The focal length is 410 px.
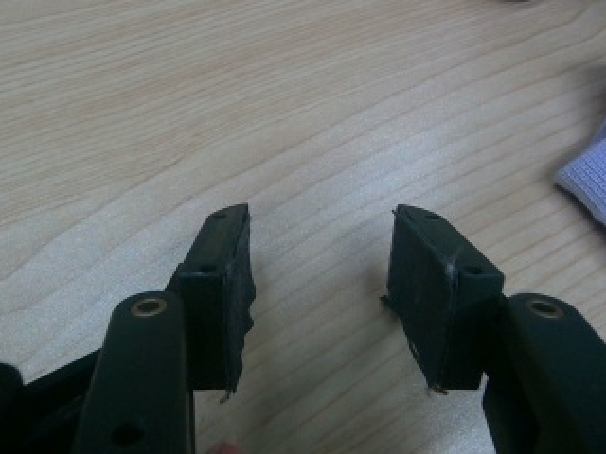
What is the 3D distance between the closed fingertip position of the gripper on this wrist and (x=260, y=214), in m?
0.02

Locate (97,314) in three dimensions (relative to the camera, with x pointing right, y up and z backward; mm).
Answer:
(-54, -23, -105)

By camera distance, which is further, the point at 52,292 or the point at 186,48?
the point at 186,48

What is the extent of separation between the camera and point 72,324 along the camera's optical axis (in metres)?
0.10

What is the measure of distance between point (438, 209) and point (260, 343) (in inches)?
2.51

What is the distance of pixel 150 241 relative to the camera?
11.4 cm

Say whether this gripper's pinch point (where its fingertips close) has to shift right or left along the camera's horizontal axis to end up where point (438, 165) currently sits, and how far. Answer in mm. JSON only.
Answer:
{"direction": "right", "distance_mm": 37}

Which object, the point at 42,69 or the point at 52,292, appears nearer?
the point at 52,292

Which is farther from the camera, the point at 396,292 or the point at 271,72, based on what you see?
the point at 271,72

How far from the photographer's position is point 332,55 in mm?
146

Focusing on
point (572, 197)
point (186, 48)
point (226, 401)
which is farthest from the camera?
point (186, 48)

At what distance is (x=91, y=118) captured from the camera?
5.16 inches

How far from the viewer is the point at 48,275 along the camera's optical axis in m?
0.11

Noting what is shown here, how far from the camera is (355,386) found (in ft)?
0.33

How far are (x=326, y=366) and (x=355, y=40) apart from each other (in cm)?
11.3

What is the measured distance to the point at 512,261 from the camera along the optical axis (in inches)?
4.55

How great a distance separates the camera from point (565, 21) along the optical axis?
15.8 cm

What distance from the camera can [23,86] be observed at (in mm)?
136

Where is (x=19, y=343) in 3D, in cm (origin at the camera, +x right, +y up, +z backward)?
(-7.2, -3.0, -10.1)

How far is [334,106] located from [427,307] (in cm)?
8.1

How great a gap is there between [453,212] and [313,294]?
4.8 cm

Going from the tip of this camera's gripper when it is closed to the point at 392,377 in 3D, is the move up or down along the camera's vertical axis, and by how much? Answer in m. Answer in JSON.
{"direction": "down", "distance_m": 0.029}

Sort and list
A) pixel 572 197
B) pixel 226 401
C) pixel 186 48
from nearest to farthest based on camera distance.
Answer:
pixel 226 401 < pixel 572 197 < pixel 186 48

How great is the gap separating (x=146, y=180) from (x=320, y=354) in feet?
0.23

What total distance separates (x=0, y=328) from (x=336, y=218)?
0.308ft

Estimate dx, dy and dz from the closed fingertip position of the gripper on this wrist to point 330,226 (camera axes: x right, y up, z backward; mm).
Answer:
(3, 8, -4)

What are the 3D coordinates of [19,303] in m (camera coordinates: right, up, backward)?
(-0.075, -0.020, -0.105)
